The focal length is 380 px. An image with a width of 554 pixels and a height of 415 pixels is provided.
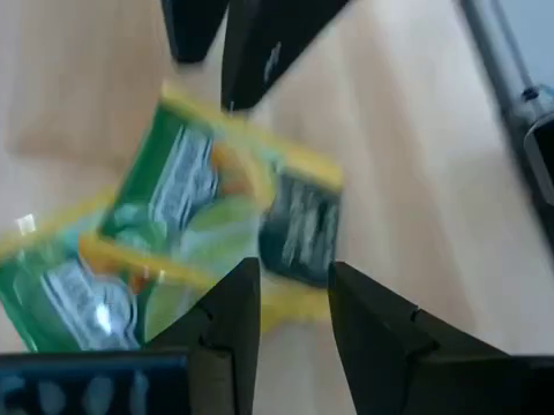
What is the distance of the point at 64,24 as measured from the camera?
0.129 meters

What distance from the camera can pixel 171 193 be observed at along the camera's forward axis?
0.114 meters

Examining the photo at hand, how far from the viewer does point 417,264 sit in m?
0.152

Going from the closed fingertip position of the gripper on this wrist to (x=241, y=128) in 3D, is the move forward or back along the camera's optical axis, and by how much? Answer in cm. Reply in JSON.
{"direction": "forward", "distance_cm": 2.6}

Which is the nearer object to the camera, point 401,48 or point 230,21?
point 230,21

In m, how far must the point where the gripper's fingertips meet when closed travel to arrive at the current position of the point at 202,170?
0.046

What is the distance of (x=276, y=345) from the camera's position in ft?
0.386

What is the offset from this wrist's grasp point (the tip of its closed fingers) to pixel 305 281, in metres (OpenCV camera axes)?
(0.002, 0.004, 0.011)

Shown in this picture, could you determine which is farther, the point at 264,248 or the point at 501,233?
the point at 501,233

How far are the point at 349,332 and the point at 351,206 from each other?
6.9cm

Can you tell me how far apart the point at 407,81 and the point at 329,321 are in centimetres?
12.9

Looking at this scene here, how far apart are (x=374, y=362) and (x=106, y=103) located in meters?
0.114

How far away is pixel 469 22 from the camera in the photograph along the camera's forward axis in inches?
9.19

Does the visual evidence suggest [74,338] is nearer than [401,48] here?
Yes

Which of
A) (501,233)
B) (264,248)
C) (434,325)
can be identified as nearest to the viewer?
(434,325)

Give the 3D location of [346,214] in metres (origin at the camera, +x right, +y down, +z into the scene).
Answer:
(0.027, 0.003, 0.147)

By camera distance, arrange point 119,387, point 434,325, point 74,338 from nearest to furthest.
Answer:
point 119,387, point 434,325, point 74,338

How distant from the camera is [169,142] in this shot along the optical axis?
12.1 centimetres

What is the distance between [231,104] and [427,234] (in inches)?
3.93

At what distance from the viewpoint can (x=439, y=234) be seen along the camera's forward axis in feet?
0.532

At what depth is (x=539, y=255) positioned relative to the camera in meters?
0.182

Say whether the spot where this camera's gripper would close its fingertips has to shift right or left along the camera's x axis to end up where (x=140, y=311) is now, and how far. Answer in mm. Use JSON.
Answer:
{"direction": "left", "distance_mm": 44}

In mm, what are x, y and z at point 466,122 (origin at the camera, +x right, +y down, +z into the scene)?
(98, -44, 197)

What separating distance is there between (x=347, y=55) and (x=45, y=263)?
15.4 centimetres

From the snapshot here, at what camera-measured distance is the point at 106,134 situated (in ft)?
0.399

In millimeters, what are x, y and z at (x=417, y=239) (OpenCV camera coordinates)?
(58, 13, 157)

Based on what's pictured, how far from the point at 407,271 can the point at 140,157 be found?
109mm
